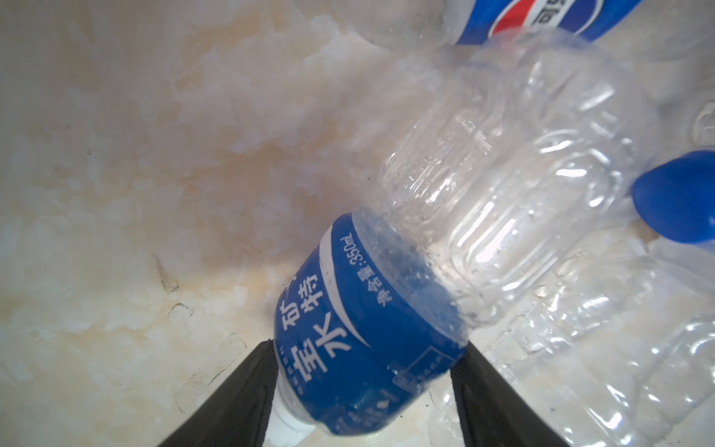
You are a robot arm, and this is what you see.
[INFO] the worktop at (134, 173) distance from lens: 124 mm
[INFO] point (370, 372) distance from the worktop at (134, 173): 140 mm
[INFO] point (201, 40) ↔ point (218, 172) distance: 53 mm
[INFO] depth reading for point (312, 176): 121 mm
